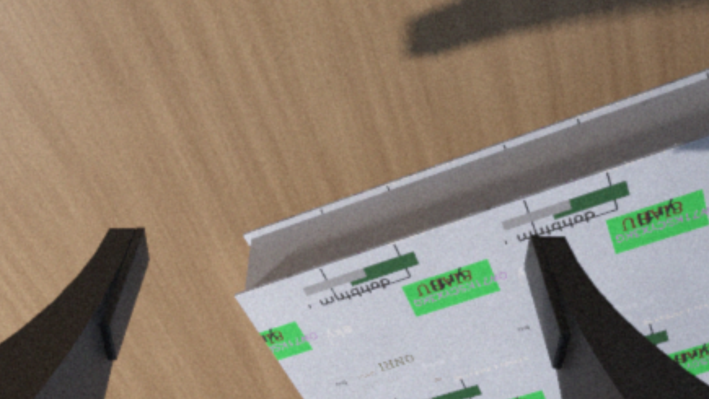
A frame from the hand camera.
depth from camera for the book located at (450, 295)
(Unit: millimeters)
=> The camera is 198 millimeters from the book located at (450, 295).
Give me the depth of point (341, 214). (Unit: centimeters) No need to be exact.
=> 21 centimeters.
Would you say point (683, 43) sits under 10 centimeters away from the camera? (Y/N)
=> N
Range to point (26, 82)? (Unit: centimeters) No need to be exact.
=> 19 centimeters, roughly.
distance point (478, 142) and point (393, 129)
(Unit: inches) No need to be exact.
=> Somewhere around 1 inch.
